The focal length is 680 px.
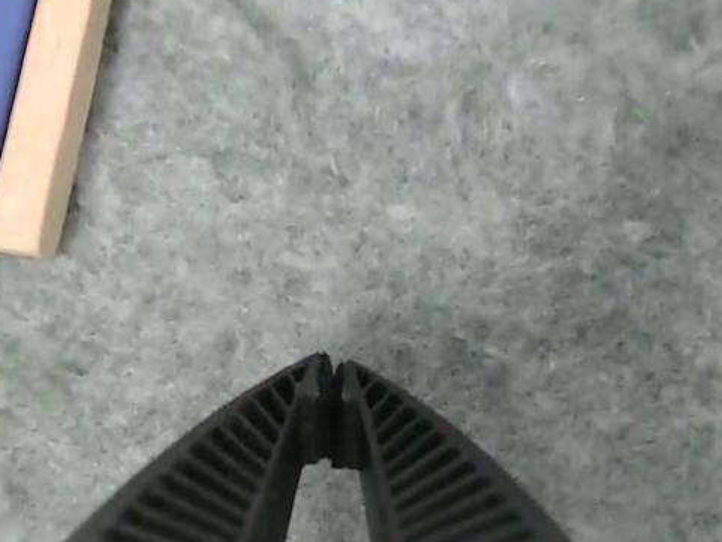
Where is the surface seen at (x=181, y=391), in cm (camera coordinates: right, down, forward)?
(-3.7, 2.5, 14.1)

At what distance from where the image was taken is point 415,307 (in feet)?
0.47

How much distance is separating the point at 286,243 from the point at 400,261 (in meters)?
0.02

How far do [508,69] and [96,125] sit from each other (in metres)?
0.09

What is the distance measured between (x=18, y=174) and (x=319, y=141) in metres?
0.06

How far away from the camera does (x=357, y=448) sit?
0.377ft

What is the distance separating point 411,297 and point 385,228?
1.6 centimetres

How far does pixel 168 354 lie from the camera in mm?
142

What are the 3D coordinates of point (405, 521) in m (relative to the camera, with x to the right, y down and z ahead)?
(0.006, 0.033, 0.089)

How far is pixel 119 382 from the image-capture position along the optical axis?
14.1 cm

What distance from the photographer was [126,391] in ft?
0.46

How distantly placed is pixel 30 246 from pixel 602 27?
128 mm

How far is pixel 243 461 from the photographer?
0.10 m

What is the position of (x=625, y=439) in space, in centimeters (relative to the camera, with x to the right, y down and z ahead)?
(5.4, 3.4, 13.9)

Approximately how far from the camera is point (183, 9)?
0.15 meters

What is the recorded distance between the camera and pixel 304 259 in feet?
0.47

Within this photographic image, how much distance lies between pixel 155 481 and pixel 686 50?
13.5 centimetres

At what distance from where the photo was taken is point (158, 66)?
0.485 feet
